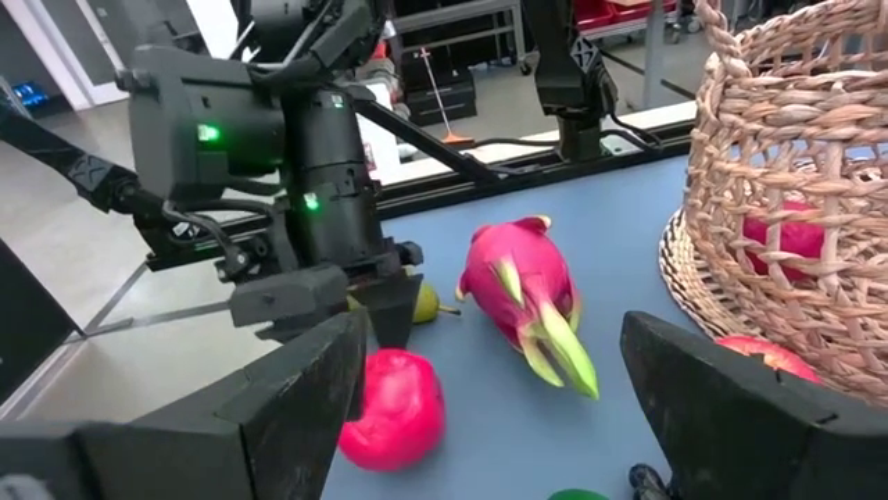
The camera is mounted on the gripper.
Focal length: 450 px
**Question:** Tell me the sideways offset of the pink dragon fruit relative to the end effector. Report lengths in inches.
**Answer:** 1.7 to the right

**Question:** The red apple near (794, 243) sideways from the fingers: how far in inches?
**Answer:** 7.6 to the right

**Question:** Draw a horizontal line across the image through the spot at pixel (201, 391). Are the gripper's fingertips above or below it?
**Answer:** above

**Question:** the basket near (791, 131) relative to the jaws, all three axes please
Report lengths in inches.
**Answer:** 6.5 to the right; 1.3 up; 5.5 forward

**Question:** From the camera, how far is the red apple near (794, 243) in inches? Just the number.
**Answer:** 10.3

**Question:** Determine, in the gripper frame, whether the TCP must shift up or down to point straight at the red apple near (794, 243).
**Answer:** down

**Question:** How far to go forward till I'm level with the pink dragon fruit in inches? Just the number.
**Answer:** 8.4

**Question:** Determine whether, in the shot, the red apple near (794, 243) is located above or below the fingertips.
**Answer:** above

